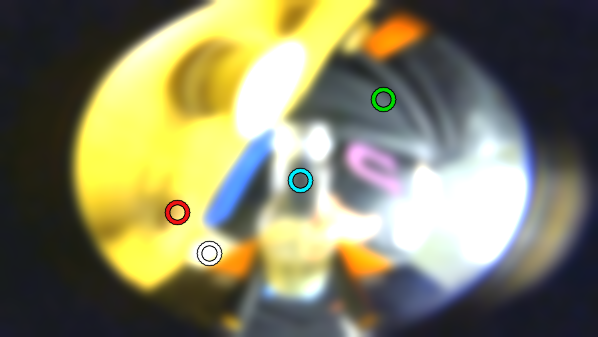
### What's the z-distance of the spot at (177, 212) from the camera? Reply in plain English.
It's about 170 millimeters away.

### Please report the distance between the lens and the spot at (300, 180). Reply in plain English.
The depth is 96 millimeters.

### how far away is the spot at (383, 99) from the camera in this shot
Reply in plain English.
The spot at (383, 99) sits about 732 millimeters away.

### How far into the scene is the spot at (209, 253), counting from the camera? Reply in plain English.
Approximately 279 millimeters.

